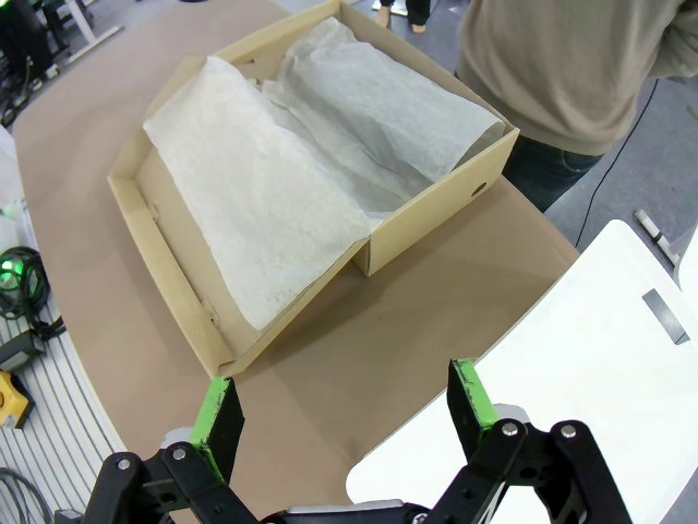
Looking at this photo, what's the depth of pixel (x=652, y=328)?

33.5 cm.

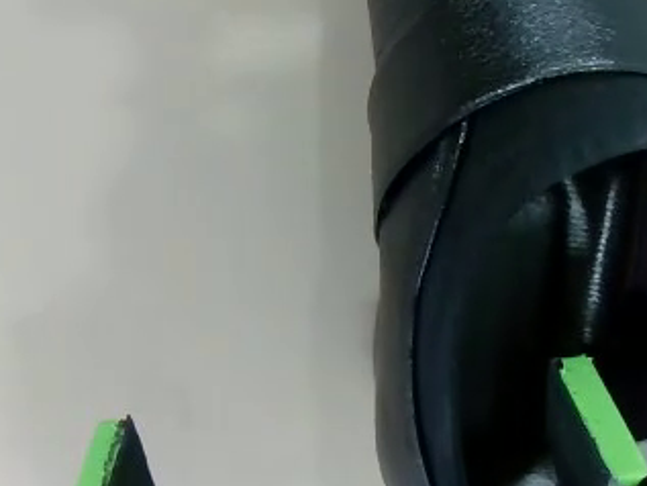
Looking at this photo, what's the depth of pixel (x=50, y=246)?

20.8 cm.

